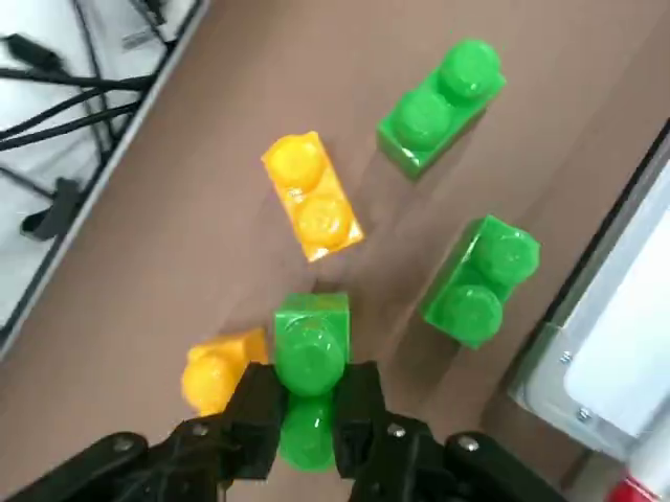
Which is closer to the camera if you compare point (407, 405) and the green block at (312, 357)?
the green block at (312, 357)
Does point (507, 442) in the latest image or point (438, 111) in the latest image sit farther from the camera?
point (507, 442) in the latest image
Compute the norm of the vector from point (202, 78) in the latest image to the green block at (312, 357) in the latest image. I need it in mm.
207 millimetres
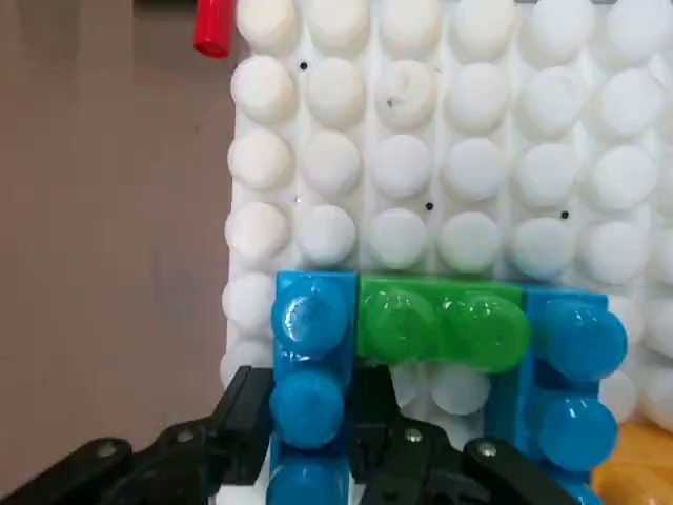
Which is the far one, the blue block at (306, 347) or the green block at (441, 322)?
the green block
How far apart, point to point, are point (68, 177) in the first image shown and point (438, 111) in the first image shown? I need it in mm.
242 millimetres
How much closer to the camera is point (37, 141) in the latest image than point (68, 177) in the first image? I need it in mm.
48 millimetres
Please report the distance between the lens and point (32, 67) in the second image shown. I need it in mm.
220 millimetres
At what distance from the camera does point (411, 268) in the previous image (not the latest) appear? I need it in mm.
242 millimetres
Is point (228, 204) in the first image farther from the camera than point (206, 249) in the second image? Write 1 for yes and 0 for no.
1
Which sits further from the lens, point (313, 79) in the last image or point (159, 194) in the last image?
point (159, 194) in the last image
